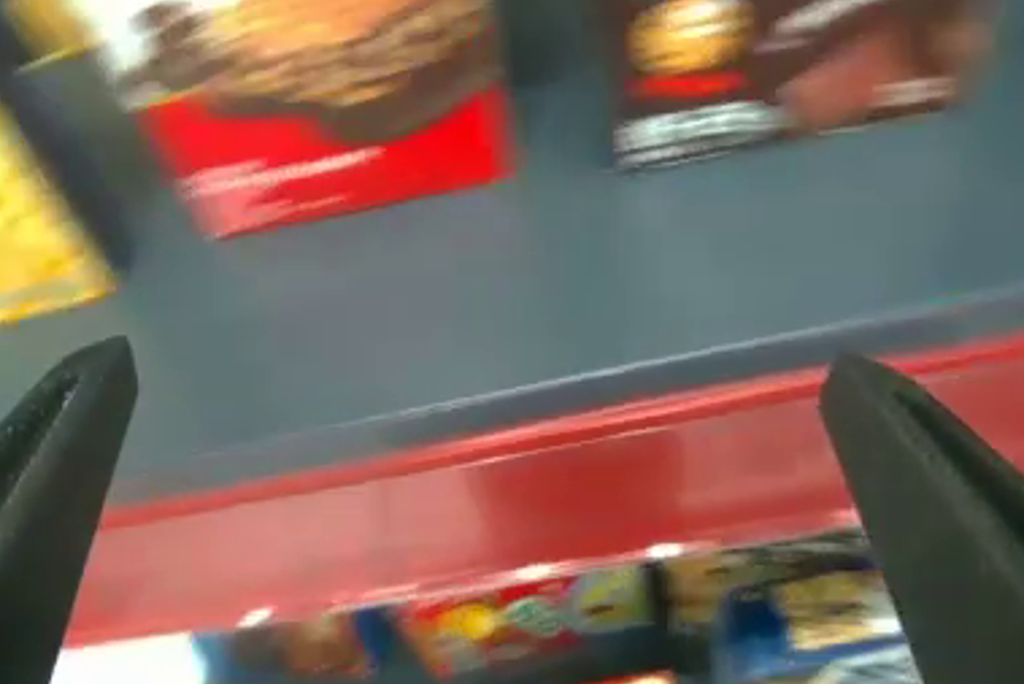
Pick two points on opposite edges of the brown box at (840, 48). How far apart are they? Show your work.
Real size ≈ 9.5 cm
Edge pixels: (609, 48), (984, 48)
Size in pixels = 984 − 609 = 375 px
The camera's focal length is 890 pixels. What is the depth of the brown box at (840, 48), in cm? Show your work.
Distance = focal length × real size / size in pixels = 890 × 9.5 / 375 = 22.5 cm
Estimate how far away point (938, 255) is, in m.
0.208
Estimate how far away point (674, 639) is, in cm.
60.0
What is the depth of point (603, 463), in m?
0.210
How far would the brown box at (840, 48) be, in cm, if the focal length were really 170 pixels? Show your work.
Distance = focal length × real size / size in pixels = 170 × 9.5 / 375 = 4.3 cm
